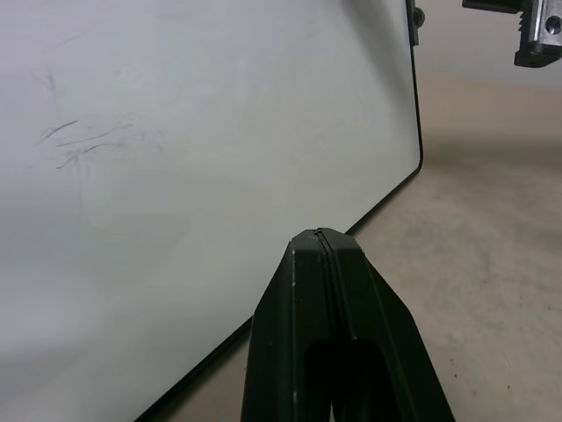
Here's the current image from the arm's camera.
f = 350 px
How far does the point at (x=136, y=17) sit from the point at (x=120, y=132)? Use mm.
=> roughly 34 millimeters
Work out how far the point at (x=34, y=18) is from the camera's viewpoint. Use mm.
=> roughly 83 millimeters
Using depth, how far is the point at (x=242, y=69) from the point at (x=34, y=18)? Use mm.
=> roughly 65 millimeters
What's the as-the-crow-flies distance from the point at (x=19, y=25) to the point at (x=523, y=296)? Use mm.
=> roughly 206 millimeters
